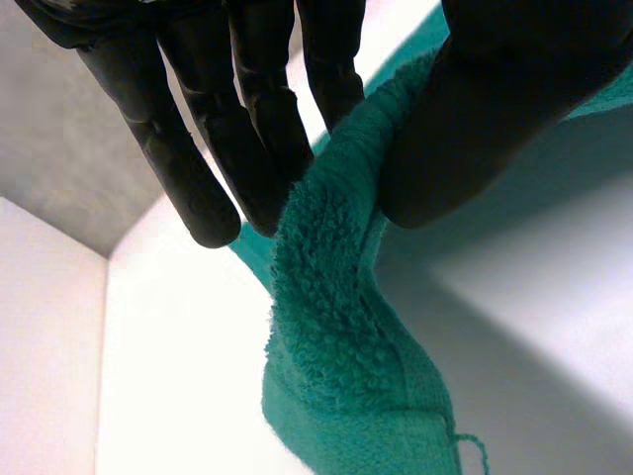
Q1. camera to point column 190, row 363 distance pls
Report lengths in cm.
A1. 40.2 centimetres

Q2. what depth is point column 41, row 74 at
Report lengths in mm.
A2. 575 millimetres

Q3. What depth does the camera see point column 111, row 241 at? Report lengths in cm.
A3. 71.3 centimetres

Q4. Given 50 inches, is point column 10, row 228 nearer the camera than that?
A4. yes

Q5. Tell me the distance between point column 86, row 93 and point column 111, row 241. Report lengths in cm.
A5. 25.8 centimetres

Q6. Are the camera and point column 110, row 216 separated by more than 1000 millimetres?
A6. no

